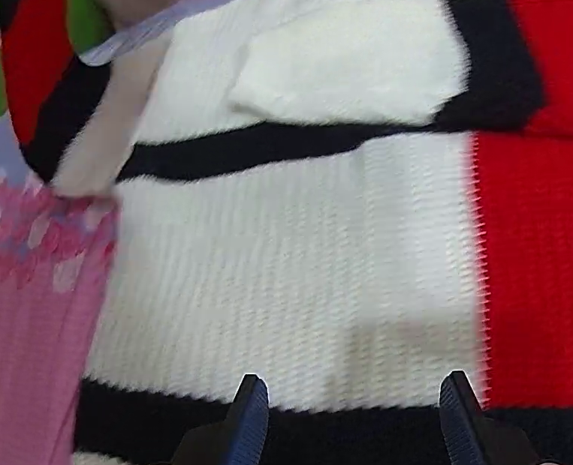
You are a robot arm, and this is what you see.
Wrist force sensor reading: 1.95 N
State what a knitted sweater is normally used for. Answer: It is normally worn on the upper body to keep warm.
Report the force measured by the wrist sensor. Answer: The wrist sensor measures a force of 1.95 N.
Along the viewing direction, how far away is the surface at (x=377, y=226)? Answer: About 22.4 cm
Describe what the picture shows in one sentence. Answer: A knitted garment with white, black and red blocks of colour lies spread out next to some pink fabric, with two dark gripper tips visible at the bottom edge.
